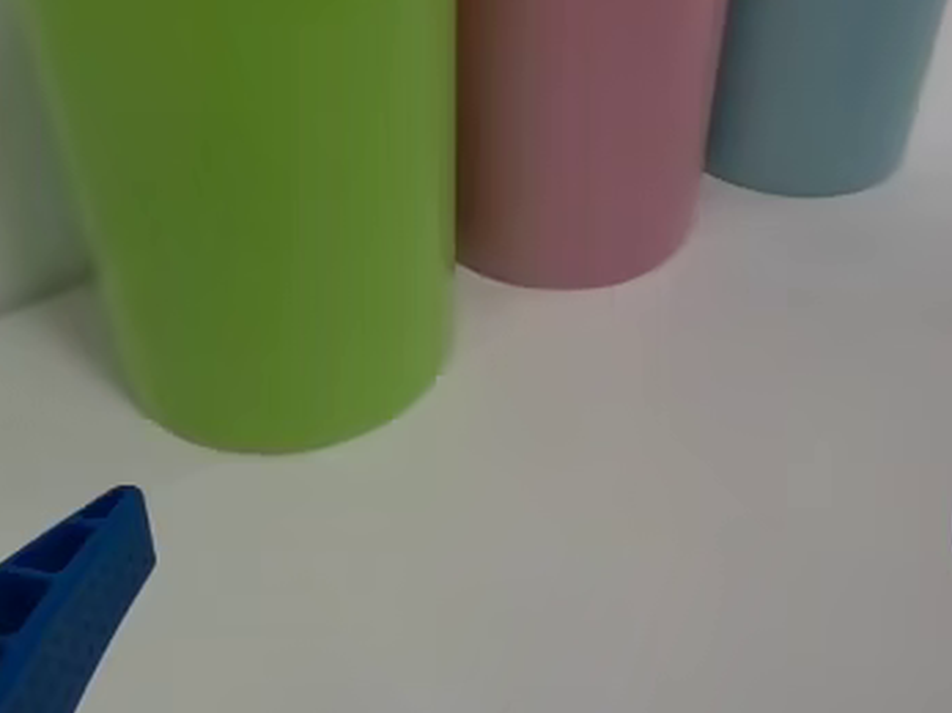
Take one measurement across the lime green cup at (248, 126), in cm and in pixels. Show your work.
True size ≈ 14.1 cm
Edges: (58, 126), (451, 126)
Size in the image = 451 - 58 = 393 px
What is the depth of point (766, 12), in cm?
55.2
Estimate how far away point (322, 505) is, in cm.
42.5
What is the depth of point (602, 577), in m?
0.403
